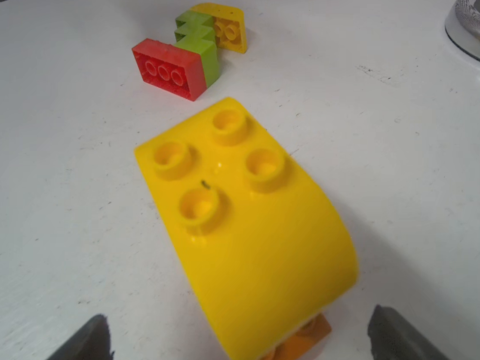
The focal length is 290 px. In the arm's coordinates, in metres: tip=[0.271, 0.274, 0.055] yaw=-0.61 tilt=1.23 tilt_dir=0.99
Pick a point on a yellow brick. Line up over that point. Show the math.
Yellow brick: pixel (248, 225)
Going straight down, the gripper lands at: (234, 353)
Offset right in the image ≈ 0.006 m
Offset up in the image ≈ 0.008 m
Image right, in the arm's axes = (cos(yaw), sin(yaw)) = (cos(-0.61), sin(-0.61)) = (0.820, -0.573)
Image up, in the arm's axes = (-sin(yaw), cos(yaw)) = (0.573, 0.820)
Move = offset right × image right + offset up × image up = 0.006 × (0.820, -0.573) + 0.008 × (0.573, 0.820) = (0.010, 0.003) m
New position = tip + move = (0.271, 0.274) + (0.010, 0.003) = (0.281, 0.277) m
Length of the move = √(0.010² + 0.003²) = 0.010 m
Lined up already (within 0.02 m)? 0.010 < 0.02, so yes
